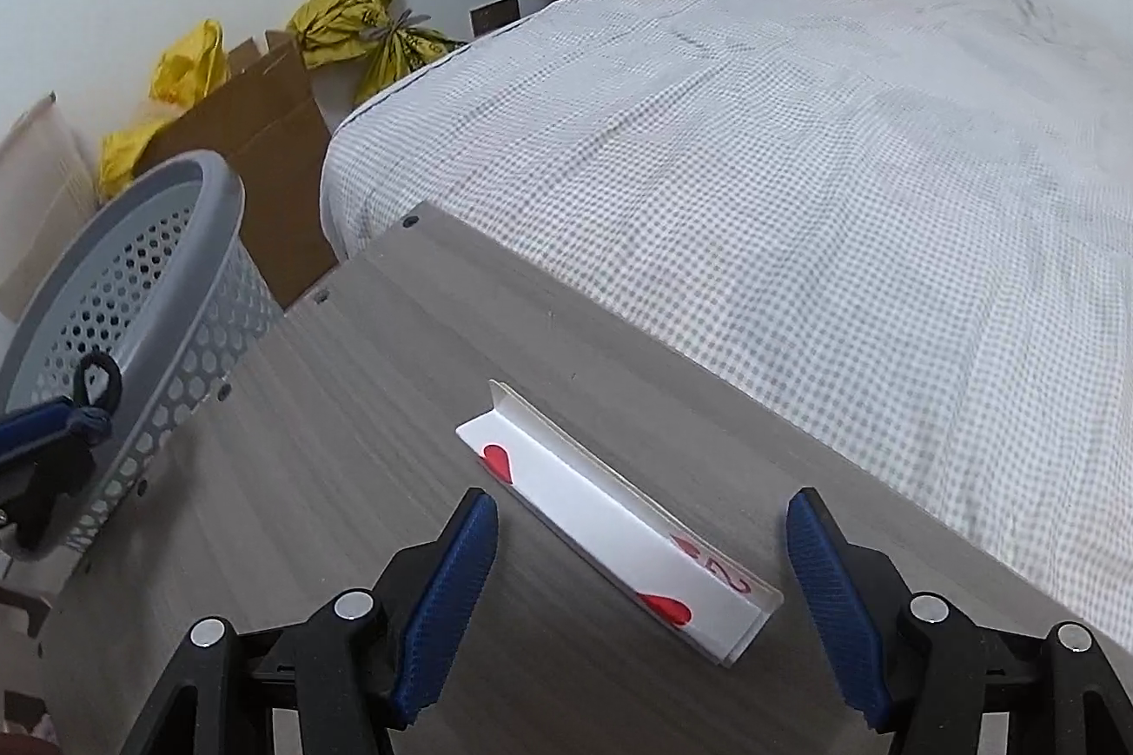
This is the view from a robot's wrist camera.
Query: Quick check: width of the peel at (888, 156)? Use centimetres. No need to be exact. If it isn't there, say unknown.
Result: unknown
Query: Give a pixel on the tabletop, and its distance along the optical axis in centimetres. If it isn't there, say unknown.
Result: (640, 739), 10 centimeters
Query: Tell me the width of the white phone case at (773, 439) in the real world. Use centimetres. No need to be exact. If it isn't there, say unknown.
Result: unknown
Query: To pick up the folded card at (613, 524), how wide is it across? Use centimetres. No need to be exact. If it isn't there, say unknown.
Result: 2
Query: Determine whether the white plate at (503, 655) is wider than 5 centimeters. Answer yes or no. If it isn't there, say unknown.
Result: unknown
